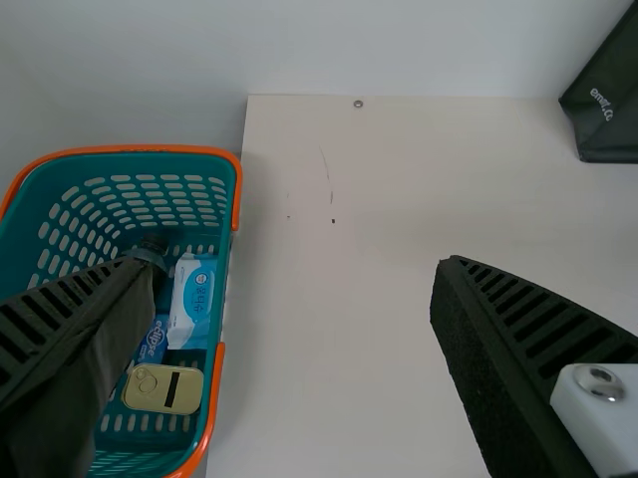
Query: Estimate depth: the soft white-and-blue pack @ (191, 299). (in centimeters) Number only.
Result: 54.4
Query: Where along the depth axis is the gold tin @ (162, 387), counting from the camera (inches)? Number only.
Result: 19.4
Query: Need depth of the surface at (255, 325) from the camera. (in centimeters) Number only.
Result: 44.4
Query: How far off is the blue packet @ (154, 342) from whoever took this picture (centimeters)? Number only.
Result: 54.3
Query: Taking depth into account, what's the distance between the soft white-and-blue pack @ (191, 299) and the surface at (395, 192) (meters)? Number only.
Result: 0.317
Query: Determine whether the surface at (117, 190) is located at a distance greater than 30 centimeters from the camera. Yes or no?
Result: yes
